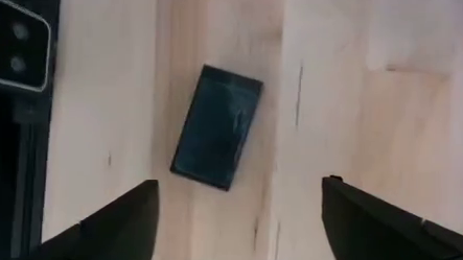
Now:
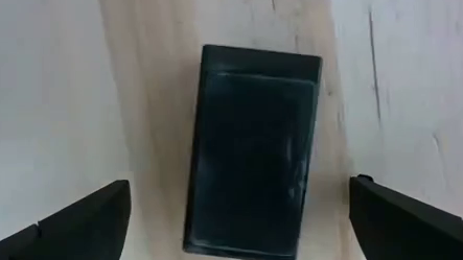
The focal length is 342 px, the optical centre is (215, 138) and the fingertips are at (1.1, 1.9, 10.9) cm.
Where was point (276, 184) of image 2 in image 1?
[225, 142]
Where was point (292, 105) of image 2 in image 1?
[242, 105]
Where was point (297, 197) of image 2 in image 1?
[235, 151]
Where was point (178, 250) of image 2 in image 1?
[167, 169]
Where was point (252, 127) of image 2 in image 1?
[219, 111]
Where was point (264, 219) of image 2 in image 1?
[215, 160]
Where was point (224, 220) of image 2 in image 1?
[194, 156]
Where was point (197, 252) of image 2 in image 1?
[176, 173]
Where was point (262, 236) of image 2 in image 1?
[212, 169]
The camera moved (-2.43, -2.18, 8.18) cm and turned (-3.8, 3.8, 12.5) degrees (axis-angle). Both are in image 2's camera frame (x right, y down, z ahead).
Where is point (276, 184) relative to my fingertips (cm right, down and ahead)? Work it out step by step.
In image 1: (225, 142)
Lens distortion: small
Corrected for the turn = (225, 142) rotated by (3.8, -3.8, -12.5) degrees = (201, 120)
Parallax in x = 201 - 276 = -75 px
Pixels from centre = 201 - 215 = -14 px
Depth = (focal length * move right - pixels from centre * move ahead) / parallax = (342 * (-2.43) - (-14) * 8.18) / (-75) = (-831.06 - (-114.52)) / (-75) = -716.54 / (-75) = 9.6 cm
Right of the camera = (x - centre x) * depth / focal length = (276 - 215) * 9.6 / 342 = 1.7 cm
Down from the camera = (y - centre y) * depth / focal length = (184 - 138) * 9.6 / 342 = 1.3 cm
From the fingertips = (right, down, depth) - fingertips = (1.7, 1.3, 9.6) - (1.1, 1.9, 10.9) = (0.6, -0.6, -1.3) cm
Between the fingers? maybe
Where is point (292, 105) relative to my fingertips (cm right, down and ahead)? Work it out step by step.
In image 1: (242, 105)
Lens distortion: small
Corrected for the turn = (242, 105) rotated by (3.8, -3.8, -12.5) degrees = (209, 80)
Parallax in x = 209 - 292 = -83 px
Pixels from centre = 209 - 215 = -6 px
Depth = (focal length * move right - pixels from centre * move ahead) / parallax = (342 * (-2.43) - (-6) * 8.18) / (-83) = (-831.06 - (-49.08)) / (-83) = -781.98 / (-83) = 9.4 cm
Right of the camera = (x - centre x) * depth / focal length = (292 - 215) * 9.4 / 342 = 2.1 cm
Down from the camera = (y - centre y) * depth / focal length = (105 - 138) * 9.4 / 342 = -0.9 cm
From the fingertips = (right, down, depth) - fingertips = (2.1, -0.9, 9.4) - (1.1, 1.9, 10.9) = (1.0, -2.8, -1.5) cm
Between the fingers? no
